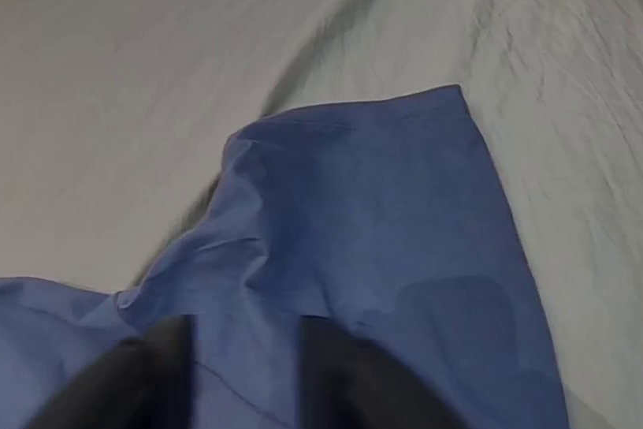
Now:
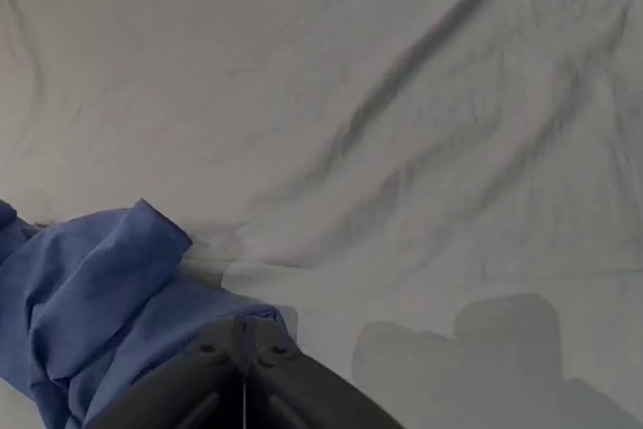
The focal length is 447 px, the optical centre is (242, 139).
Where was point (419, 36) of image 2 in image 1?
[148, 246]
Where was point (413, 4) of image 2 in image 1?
[151, 188]
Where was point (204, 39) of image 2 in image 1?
out of view
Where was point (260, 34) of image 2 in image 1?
out of view
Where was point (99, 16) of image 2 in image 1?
out of view
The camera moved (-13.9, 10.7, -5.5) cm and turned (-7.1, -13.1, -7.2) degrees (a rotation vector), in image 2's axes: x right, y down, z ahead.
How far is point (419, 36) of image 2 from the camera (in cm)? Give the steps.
Match in image 1: (148, 246)
Lens distortion: too large to triangulate
Estimated depth ≈ 32.5 cm
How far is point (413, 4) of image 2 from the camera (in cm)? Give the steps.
Match in image 1: (151, 188)
Lens distortion: too large to triangulate
Estimated depth ≈ 35.1 cm
